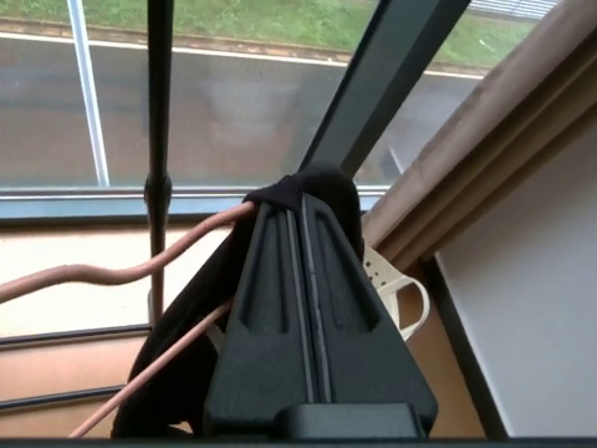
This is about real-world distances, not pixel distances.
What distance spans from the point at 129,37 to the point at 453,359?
1.395m

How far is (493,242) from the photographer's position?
1.303 meters

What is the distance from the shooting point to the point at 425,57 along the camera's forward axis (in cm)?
86.6

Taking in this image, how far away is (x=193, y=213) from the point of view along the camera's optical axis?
1393 millimetres

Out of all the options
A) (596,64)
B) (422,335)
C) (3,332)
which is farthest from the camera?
(422,335)

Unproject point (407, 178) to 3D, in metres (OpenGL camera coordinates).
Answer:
(0.302, 0.127, -1.158)

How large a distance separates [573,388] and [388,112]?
2.754ft

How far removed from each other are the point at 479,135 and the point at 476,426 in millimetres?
943

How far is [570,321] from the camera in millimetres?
1078

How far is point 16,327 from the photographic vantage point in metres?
1.055

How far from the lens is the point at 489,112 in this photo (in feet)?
2.873

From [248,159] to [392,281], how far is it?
62.5cm

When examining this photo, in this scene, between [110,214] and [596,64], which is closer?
[596,64]

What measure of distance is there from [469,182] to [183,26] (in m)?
0.793

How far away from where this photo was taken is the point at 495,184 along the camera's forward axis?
1079 mm

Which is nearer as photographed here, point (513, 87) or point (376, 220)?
point (513, 87)

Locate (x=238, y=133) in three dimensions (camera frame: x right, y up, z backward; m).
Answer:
(-0.191, 0.285, -1.263)

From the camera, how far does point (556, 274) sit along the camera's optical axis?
1.110 metres

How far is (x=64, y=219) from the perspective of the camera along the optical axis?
4.107 feet

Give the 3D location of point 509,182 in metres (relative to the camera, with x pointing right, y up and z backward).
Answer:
(0.581, 0.115, -1.162)

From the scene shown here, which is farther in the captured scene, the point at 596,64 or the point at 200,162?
the point at 200,162

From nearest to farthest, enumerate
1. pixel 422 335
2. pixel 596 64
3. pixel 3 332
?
1. pixel 596 64
2. pixel 3 332
3. pixel 422 335

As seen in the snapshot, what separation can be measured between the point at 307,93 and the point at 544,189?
2.285 ft
